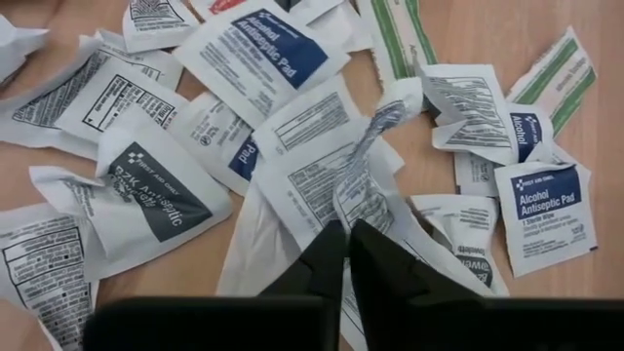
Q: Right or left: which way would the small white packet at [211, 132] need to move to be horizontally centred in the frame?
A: Right
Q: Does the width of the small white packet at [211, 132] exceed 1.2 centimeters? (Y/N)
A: Y
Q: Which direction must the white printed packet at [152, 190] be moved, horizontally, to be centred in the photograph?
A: Right
